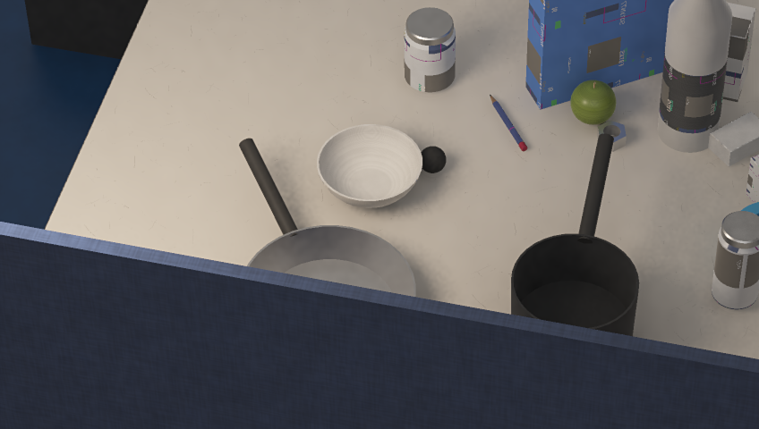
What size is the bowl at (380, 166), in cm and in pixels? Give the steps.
Actual span ≈ 14.8 cm
Opposite edges: (317, 166), (422, 166)
Apparent span = 422 − 317 = 105 px
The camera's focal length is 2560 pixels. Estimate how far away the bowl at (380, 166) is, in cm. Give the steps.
Distance from the camera = focal length × actual span ÷ apparent span = 2560 × 14.8 ÷ 105 = 360.8 cm
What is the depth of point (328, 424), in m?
3.230
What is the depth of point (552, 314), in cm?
348.1
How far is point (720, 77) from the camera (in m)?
3.593
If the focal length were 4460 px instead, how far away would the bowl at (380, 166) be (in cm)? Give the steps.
Distance from the camera = focal length × actual span ÷ apparent span = 4460 × 14.8 ÷ 105 = 628.6 cm
